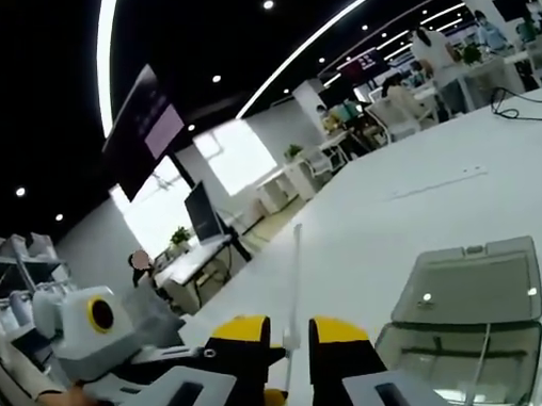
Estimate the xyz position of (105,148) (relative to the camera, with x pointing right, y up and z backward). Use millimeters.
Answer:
(-937, 318, -994)

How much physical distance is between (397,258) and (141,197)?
15.658ft

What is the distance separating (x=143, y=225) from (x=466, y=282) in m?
4.767

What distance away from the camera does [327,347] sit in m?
0.074

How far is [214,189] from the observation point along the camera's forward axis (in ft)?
16.041

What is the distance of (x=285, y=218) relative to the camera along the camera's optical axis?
3.976 m

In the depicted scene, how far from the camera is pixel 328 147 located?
338.6 centimetres

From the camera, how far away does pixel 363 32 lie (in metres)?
3.641

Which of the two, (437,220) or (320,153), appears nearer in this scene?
(437,220)

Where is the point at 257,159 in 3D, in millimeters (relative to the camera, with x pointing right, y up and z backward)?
(-331, 1060, -5410)

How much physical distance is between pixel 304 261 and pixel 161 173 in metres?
4.608

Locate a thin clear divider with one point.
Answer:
[291, 288]

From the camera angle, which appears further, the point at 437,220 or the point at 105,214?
the point at 105,214

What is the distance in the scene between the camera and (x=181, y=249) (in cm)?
294.2

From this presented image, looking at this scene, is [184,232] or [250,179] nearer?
[184,232]

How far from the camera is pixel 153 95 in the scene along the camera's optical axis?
713 millimetres

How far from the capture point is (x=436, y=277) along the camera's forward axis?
0.200 m

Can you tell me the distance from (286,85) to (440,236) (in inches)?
228.92
